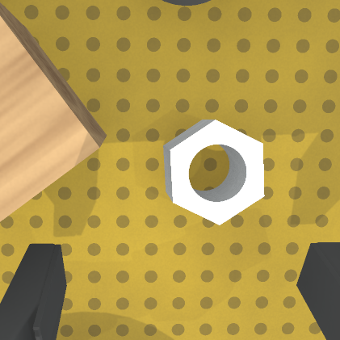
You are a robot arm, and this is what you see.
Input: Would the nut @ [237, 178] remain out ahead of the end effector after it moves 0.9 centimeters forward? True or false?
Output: True
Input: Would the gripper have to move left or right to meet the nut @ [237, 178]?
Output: Confirmed: right.
